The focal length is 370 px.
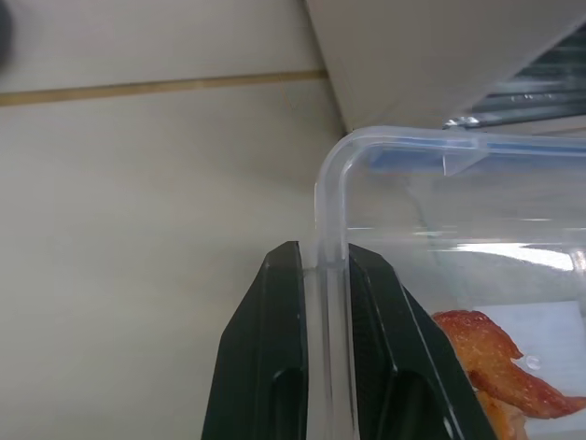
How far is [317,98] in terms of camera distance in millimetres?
224

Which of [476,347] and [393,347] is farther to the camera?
[476,347]

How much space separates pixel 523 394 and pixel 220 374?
0.351 ft

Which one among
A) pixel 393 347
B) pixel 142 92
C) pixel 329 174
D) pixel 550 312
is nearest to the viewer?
pixel 393 347

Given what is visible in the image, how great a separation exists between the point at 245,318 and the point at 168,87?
17.7 cm

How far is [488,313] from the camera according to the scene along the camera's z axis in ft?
0.438

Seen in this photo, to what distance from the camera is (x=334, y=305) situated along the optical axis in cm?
8.4

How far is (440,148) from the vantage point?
0.324 feet

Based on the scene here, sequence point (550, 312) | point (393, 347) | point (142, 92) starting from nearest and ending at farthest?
1. point (393, 347)
2. point (550, 312)
3. point (142, 92)

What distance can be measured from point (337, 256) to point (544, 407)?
9.2 centimetres

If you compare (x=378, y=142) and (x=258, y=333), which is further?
(x=378, y=142)

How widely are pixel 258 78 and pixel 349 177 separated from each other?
146 mm

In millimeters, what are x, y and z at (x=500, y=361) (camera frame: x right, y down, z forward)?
(67, 46, 118)

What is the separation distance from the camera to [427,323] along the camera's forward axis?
66 mm

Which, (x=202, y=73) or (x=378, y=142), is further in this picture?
(x=202, y=73)

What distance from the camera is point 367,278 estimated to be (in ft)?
0.247

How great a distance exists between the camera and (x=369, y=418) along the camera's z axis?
66 mm

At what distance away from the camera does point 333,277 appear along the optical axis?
0.281ft

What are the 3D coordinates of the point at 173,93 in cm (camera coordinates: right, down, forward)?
(-6.7, -7.0, 20.5)

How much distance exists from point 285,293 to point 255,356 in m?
0.014

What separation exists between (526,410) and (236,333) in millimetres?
107

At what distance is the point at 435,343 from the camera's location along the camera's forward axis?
0.063 m

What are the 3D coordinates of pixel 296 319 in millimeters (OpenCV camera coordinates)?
(1, 18, 65)
